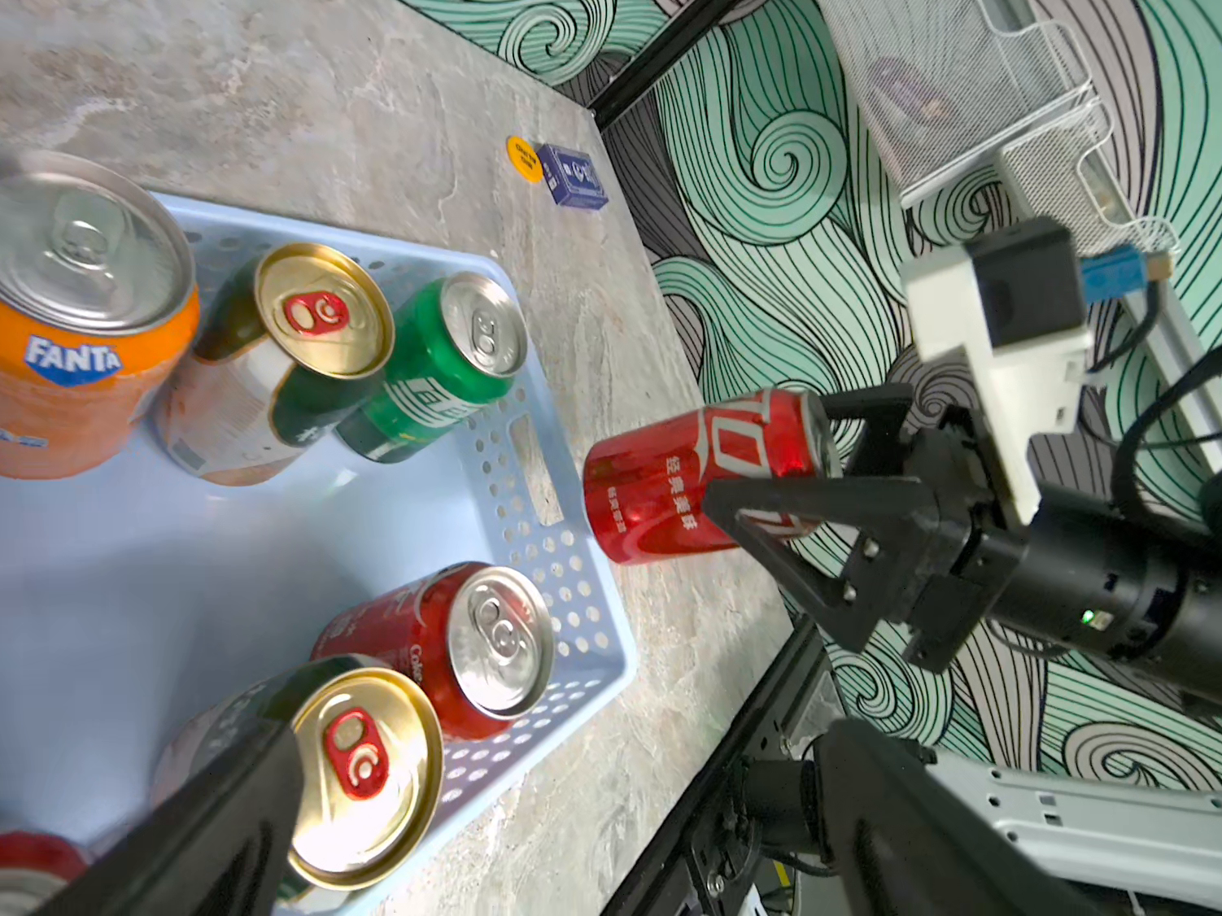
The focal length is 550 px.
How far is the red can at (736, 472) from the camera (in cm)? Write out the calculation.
Physical size ≈ 11.3 cm
Opposite edges: (587, 517), (824, 446)
Apparent size = √((824 − 587)² + (517 − 446)²) = 247 px
Depth = focal length × physical size / apparent size = 550 × 11.3 / 247 = 25.2 cm
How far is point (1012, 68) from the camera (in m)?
0.48
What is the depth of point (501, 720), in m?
0.20
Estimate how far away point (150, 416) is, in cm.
25.0
